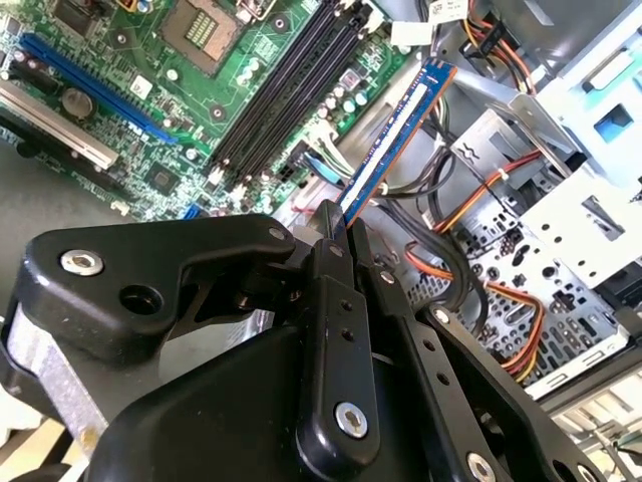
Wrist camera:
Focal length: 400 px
Quick one: pixel x=317, y=198 nearer the lens than pixel x=218, y=380? Write 1 for yes and 0 for no.
Answer:
0
Taking depth into account, what's the distance between pixel x=138, y=283 and pixel x=421, y=416? Roughly is fine. Reply in plain English.
Answer:
Approximately 2 in.
Pixel x=526, y=318 and pixel x=267, y=406: which of them is farther from the lens? Reply in plain English.
Answer:
It's pixel x=526, y=318.
Pixel x=138, y=283 or pixel x=126, y=163, farther from camera? Reply in plain English.
Answer:
The more distant is pixel x=126, y=163.
Find the distance between pixel x=126, y=163 and pixel x=267, y=406. Roughly is fine. Reply in plain English.
Answer:
I get 12 in.
How far does pixel x=218, y=380 sit from pixel x=526, y=318? Roughly is fine. Reply in plain English.
Answer:
Straight line: 10 in.
For this image, determine the depth of pixel x=421, y=416. Roughly is fine. Reply in plain English.
Answer:
About 3 in from the camera.
